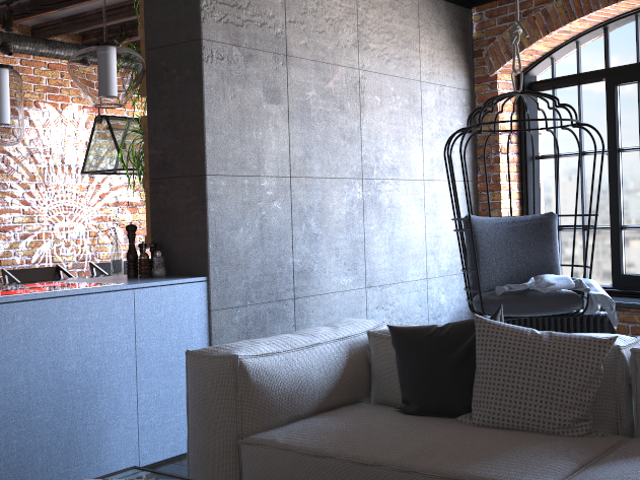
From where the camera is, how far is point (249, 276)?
4.66 m

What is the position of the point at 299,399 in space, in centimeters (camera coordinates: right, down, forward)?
(-8, 58, 330)

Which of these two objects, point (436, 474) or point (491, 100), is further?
point (491, 100)

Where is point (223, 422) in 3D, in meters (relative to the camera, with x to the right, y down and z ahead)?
(-0.34, 0.64, 3.17)

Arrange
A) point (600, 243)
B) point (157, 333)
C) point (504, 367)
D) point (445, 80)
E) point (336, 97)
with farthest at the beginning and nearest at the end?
1. point (600, 243)
2. point (445, 80)
3. point (336, 97)
4. point (157, 333)
5. point (504, 367)

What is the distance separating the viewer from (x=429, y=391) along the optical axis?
3.25 metres

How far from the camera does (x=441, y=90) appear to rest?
6.35 metres

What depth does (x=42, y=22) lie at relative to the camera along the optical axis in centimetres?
703

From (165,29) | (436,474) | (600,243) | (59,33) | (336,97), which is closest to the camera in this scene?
(436,474)

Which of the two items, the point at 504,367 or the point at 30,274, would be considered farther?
the point at 30,274

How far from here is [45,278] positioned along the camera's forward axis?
657cm

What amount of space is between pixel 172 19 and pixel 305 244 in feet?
4.69

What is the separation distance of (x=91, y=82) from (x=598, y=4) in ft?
11.3

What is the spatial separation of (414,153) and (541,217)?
1.36 metres

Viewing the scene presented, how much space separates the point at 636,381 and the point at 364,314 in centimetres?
257

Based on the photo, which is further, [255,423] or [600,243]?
[600,243]

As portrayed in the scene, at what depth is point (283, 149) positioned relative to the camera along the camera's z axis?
490cm

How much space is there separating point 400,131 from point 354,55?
26.4 inches

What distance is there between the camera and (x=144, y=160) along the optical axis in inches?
192

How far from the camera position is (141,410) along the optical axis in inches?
160

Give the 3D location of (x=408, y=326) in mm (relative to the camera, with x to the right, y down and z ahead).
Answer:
(334, 327, 3450)

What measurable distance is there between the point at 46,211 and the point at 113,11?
1765mm

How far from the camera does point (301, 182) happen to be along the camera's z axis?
5.03 meters
